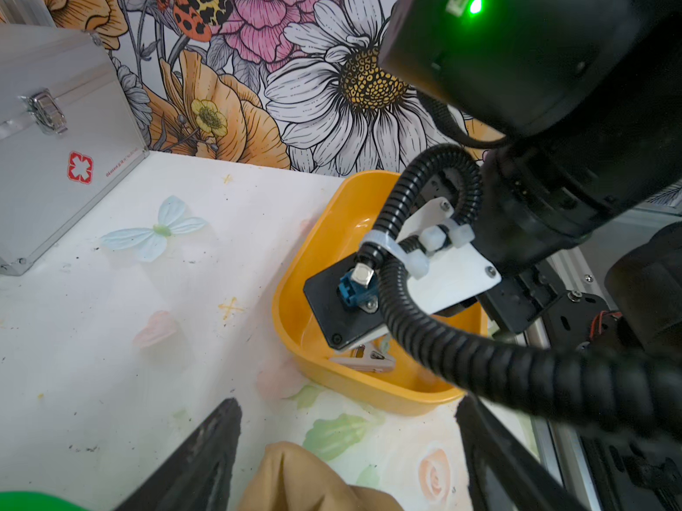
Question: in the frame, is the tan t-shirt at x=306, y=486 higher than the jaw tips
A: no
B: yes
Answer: A

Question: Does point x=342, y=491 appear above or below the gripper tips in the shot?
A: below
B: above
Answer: A

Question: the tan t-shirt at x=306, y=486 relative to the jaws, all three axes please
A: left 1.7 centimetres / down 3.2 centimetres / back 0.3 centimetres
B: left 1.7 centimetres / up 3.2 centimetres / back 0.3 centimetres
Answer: A

